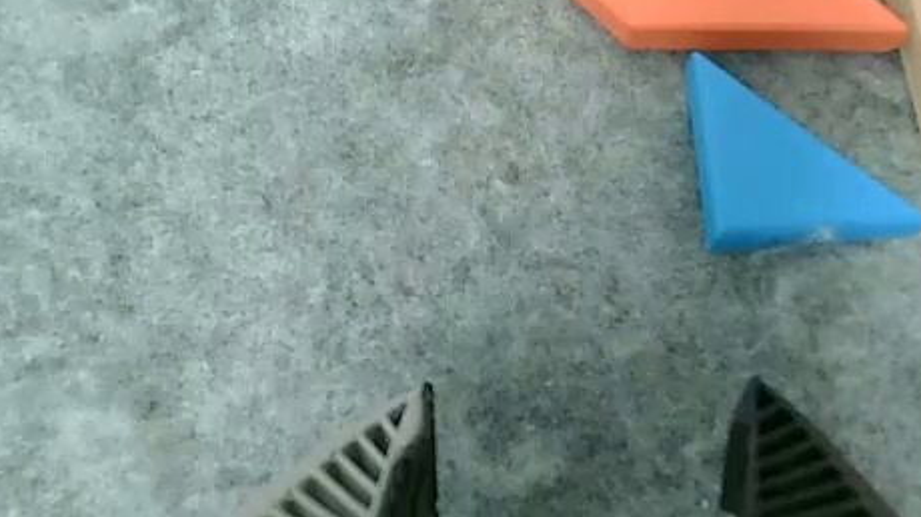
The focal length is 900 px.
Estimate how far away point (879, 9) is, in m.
0.15
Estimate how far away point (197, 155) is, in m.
0.16
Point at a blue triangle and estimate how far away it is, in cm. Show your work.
Position in the image: (775, 185)
Edge pixels: (728, 252), (812, 135)
Size in pixels = √((812 - 728)² + (252 - 135)²) = 144 px
Real size ≈ 2.4 cm
Depth = focal length × real size / size in pixels = 900 × 2.4 / 144 = 15.0 cm
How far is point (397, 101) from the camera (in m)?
0.16
